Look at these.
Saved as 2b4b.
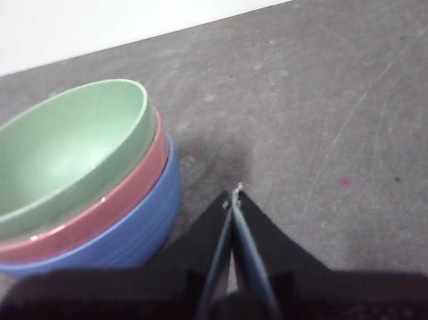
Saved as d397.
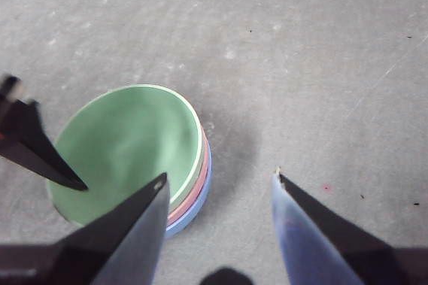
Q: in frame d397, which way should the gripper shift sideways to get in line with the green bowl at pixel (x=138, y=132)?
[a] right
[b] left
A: b
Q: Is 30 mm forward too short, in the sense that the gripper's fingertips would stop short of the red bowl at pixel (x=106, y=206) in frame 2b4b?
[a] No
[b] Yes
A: b
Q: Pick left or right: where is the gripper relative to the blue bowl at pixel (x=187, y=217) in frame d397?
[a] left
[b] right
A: b
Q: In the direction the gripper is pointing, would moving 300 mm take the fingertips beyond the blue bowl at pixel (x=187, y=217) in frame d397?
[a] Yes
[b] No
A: a
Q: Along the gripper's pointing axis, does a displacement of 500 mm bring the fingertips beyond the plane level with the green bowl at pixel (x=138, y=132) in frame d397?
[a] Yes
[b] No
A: a
